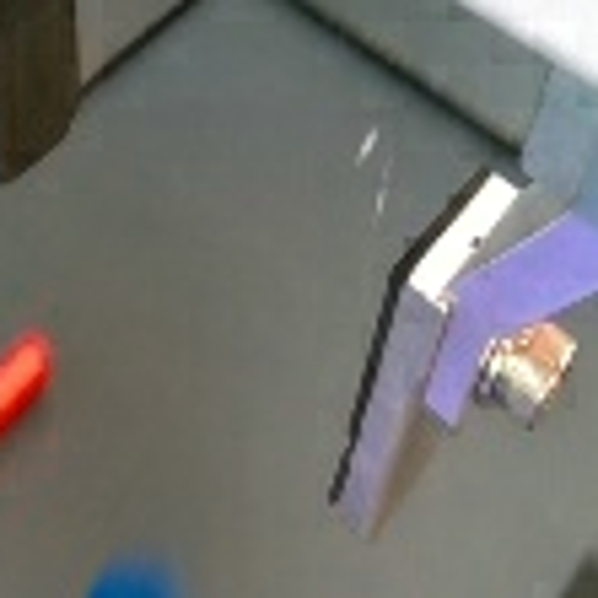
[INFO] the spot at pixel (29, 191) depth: 37.9 cm.
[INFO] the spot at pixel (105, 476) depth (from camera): 30.4 cm.
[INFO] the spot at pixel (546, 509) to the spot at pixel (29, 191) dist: 23.8 cm.
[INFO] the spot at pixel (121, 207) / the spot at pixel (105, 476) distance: 11.0 cm.
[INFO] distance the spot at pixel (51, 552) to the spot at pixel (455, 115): 25.4 cm.
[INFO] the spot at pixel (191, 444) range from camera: 31.7 cm.
